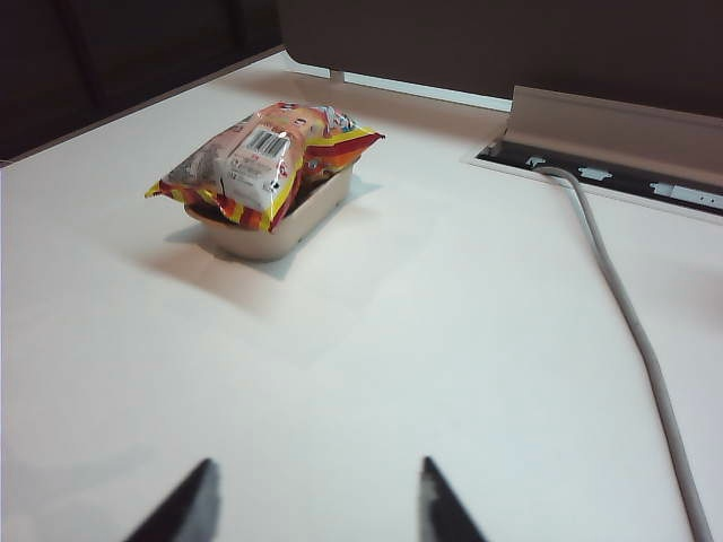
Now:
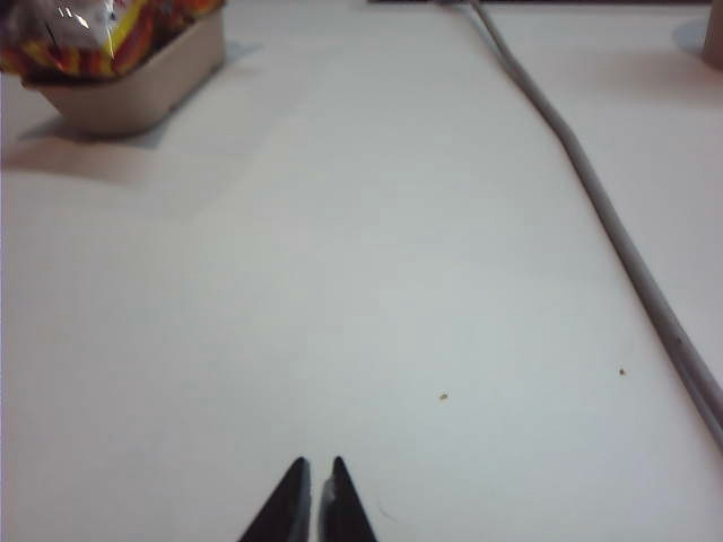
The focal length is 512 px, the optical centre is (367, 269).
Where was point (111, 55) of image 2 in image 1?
[270, 219]
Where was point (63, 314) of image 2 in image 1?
[198, 446]
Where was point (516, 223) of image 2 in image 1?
[594, 451]
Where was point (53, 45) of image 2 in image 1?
[222, 194]
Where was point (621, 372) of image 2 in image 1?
out of view
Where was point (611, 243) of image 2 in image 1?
[677, 496]
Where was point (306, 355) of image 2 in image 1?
out of view
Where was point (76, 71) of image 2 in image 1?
[237, 220]
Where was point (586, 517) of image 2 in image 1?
out of view
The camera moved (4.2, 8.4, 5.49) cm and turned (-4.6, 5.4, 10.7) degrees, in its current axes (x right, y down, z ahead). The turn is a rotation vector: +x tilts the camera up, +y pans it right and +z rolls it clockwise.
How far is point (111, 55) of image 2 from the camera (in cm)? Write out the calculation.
Same point in image 1: (270, 219)
Lens distortion: small
With the camera's turn undone = (270, 219) rotated by (4.6, -5.4, -10.7) degrees = (206, 200)
Disparity in y = 200 − 55 = 145 px
Pixels from centre = 200 − 269 = -69 px
Depth = (focal length × move down − pixels from centre × move ahead) ÷ disparity = (512 × 8.4 − (-69) × 5.49) ÷ 145 = (4300.8 − (-378.81)) ÷ 145 = 4679.61 ÷ 145 = 32.3 cm
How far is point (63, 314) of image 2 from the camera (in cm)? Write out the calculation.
Same point in image 1: (198, 446)
Lens distortion: small
With the camera's turn undone = (198, 446) rotated by (4.6, -5.4, -10.7) degrees = (181, 439)
Disparity in y = 439 − 314 = 125 px
Pixels from centre = 439 − 269 = 170 px
Depth = (focal length × move down − pixels from centre × move ahead) ÷ disparity = (512 × 8.4 − 170 × 5.49) ÷ 125 = (4300.8 − 933.3) ÷ 125 = 3367.5 ÷ 125 = 26.9 cm
